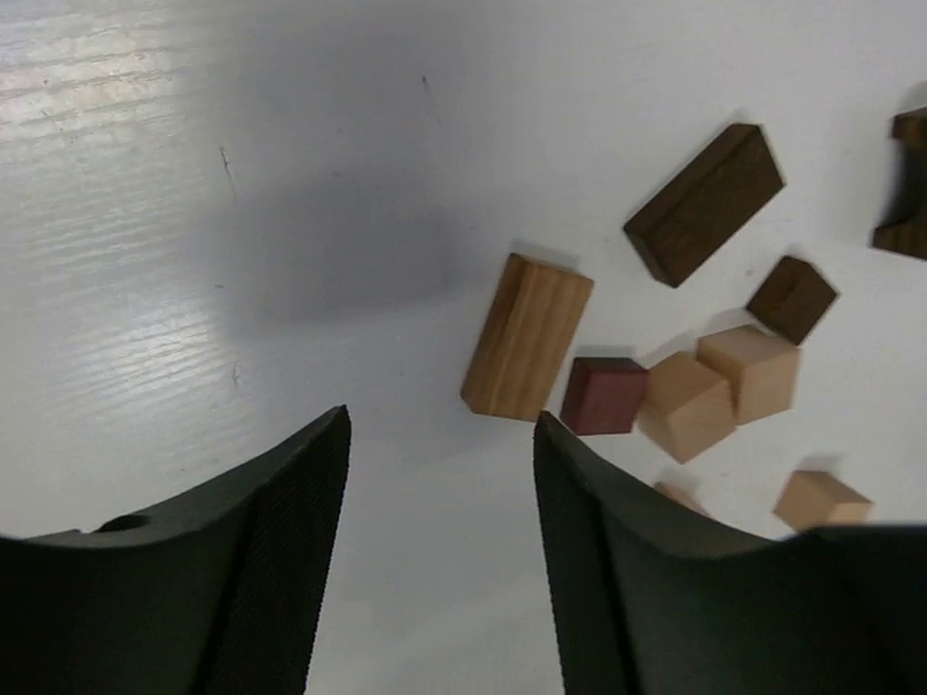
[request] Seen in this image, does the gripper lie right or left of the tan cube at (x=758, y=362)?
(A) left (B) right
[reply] A
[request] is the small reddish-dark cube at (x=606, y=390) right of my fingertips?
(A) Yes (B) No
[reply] A
